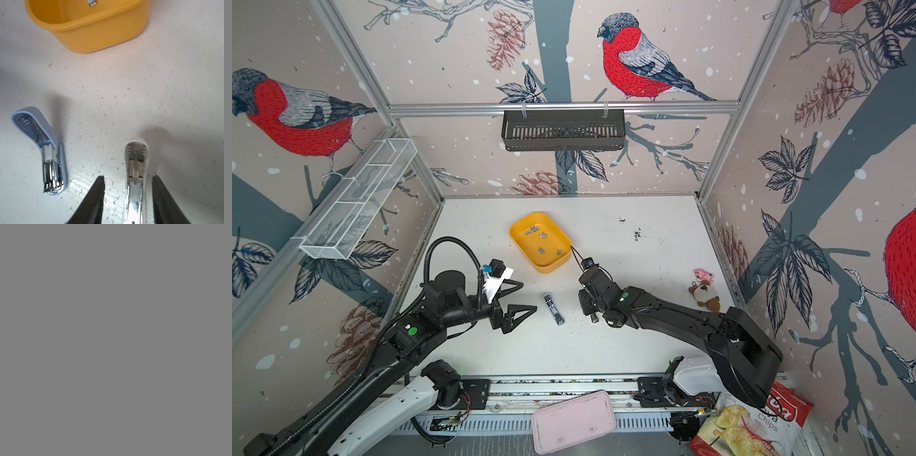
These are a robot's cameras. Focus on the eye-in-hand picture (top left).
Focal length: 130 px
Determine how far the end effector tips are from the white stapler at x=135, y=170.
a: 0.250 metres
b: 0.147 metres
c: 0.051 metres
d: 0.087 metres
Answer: c: 0.051 metres
